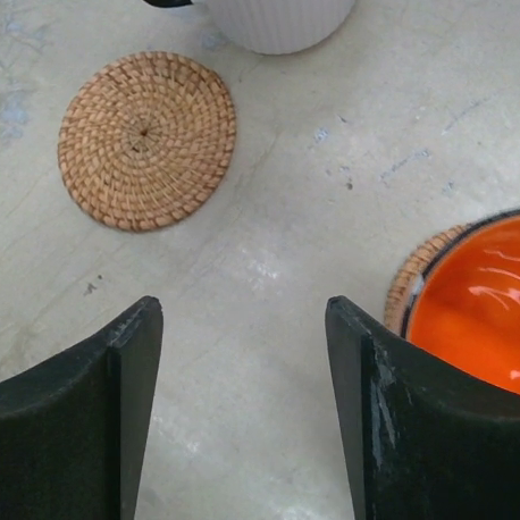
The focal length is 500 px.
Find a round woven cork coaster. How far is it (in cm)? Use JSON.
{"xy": [148, 133], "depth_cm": 27.9}
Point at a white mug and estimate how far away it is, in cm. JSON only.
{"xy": [277, 14], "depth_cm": 24.0}
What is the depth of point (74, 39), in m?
0.31
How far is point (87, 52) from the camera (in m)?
0.30
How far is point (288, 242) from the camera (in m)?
0.26
